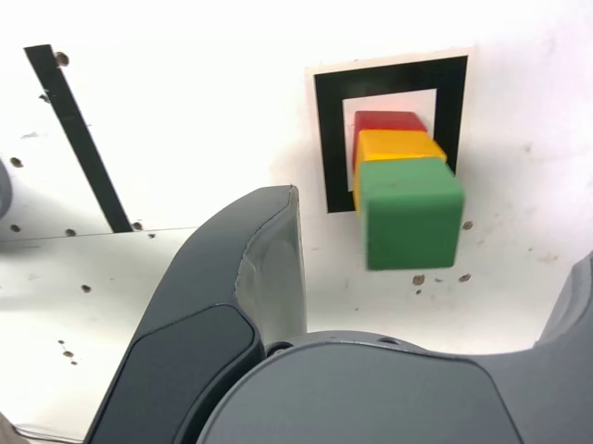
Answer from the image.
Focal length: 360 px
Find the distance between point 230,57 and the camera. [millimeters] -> Point 230,57 lies at roughly 235 millimeters from the camera.
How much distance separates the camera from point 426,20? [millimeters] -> In this image, the depth of point 426,20 is roughly 217 millimeters.
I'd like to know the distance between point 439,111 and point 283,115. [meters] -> As the crow flies, point 439,111 to point 283,115 is 0.106 meters.
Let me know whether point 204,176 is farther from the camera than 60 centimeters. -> No
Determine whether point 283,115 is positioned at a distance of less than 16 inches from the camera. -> Yes
